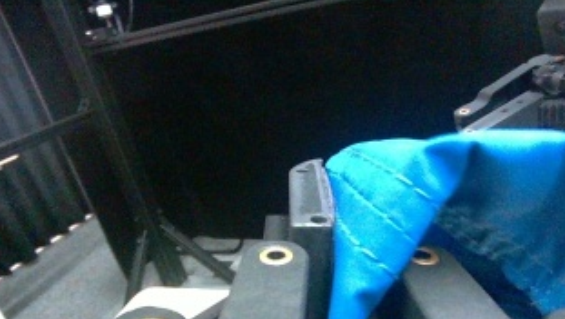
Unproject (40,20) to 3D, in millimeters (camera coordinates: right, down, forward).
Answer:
(-804, -461, 1346)

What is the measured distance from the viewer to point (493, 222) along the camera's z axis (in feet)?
0.26

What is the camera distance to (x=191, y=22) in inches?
48.11

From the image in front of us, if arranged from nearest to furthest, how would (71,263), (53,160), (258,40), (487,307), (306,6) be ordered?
(487,307) < (306,6) < (258,40) < (71,263) < (53,160)

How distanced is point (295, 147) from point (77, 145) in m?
0.77

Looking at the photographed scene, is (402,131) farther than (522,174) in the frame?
Yes

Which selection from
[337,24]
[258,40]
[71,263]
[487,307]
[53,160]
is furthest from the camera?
[53,160]

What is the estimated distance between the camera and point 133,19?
4.649 feet

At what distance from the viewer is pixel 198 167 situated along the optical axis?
64.65 inches

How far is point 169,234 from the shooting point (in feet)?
5.19

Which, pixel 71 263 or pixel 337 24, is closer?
pixel 337 24

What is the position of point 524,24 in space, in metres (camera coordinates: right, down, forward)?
(0.635, -0.355, 1.041)

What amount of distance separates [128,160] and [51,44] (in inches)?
18.18

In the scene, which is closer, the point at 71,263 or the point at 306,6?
the point at 306,6

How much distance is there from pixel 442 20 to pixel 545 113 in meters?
1.03

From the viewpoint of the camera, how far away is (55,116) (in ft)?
4.53

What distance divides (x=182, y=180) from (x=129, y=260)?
38.8cm

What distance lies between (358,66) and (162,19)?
69.2 centimetres

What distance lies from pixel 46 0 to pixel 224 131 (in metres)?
0.69

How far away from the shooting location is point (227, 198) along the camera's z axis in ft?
5.46

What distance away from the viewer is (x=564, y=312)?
0.191ft

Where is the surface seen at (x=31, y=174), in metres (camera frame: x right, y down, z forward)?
(-1.384, 0.087, 2.189)

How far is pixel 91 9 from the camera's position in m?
1.30
